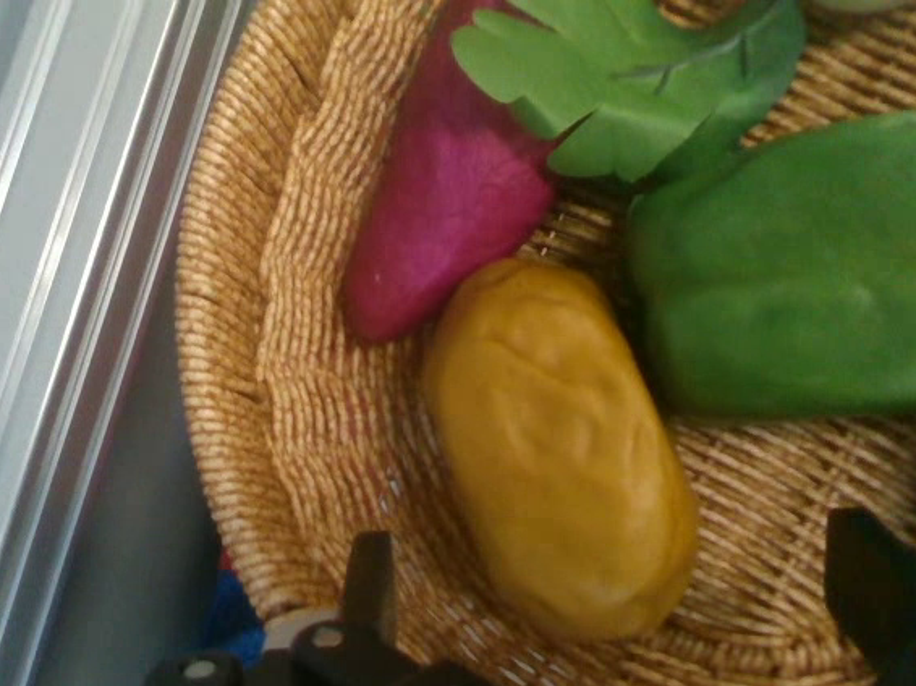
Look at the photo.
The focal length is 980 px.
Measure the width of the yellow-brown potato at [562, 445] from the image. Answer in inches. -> ~2 inches.
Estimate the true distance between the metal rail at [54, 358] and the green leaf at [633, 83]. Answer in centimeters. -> ~24 centimeters.
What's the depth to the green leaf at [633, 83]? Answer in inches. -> ~9 inches.
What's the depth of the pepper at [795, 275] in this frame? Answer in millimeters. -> ~199 millimeters.
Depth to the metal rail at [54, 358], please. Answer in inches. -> ~15 inches.
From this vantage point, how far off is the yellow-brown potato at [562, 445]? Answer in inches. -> ~8 inches.
